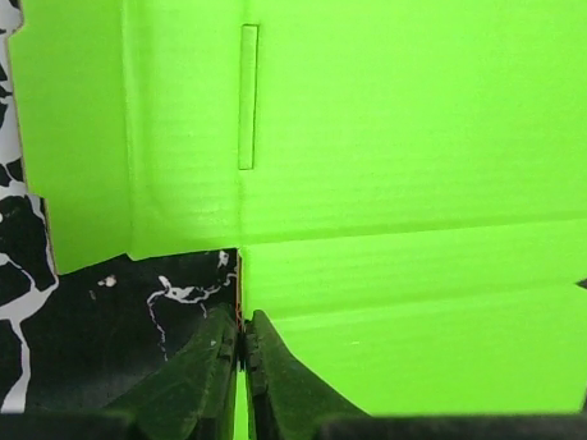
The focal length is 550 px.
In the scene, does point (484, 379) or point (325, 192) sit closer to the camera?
point (325, 192)

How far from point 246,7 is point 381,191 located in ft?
0.206

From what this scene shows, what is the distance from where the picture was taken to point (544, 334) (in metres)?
0.206

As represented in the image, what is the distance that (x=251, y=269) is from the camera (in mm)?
156

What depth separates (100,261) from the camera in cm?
14.0

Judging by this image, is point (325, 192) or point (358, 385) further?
point (358, 385)

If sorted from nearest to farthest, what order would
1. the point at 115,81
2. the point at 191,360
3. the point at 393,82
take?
the point at 191,360 < the point at 115,81 < the point at 393,82

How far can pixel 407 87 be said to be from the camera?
0.153 metres

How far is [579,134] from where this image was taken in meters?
0.176

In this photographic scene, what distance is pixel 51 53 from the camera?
4.62 inches

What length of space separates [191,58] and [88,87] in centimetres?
2.5

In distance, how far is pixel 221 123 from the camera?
5.46 inches

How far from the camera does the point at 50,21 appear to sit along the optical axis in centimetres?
11.6

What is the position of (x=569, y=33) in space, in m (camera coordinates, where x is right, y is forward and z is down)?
(0.076, 0.163, -0.051)

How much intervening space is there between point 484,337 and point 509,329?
0.034 feet

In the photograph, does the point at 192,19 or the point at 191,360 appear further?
the point at 192,19

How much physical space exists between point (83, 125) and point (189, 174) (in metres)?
0.028

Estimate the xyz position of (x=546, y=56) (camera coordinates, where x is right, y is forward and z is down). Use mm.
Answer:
(70, 163, -45)

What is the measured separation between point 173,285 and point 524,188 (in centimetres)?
11.1

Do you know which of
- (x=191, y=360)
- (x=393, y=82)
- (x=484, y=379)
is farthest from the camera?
(x=484, y=379)

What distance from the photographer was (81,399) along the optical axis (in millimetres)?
154

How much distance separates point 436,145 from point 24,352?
0.129 m

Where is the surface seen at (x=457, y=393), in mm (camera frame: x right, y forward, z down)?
(59, 201, 63)
